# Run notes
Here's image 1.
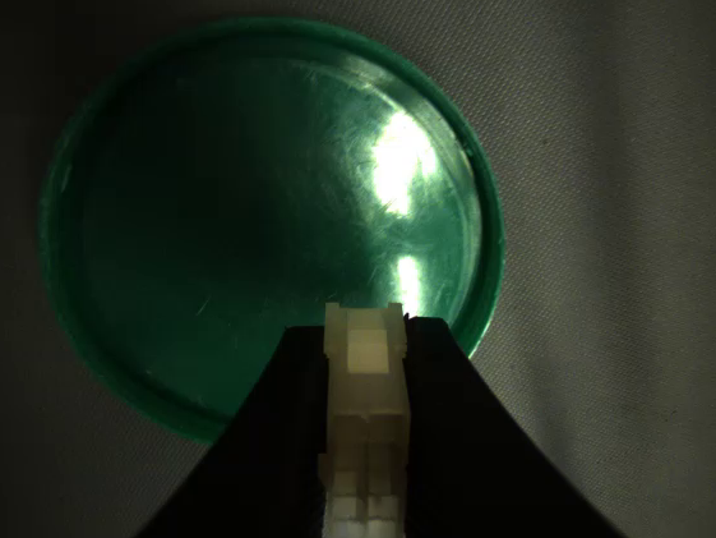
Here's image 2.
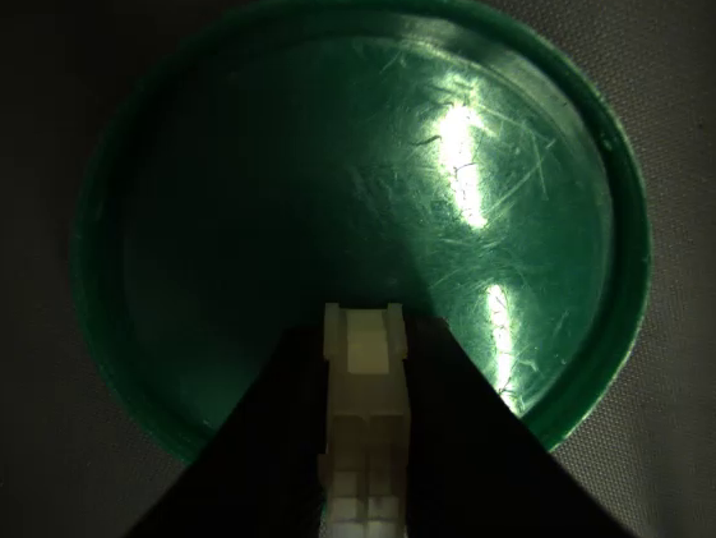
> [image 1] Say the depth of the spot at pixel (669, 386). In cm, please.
I'd say 17.7 centimetres.
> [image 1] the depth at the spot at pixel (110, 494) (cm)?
Somewhere near 17.7 centimetres.
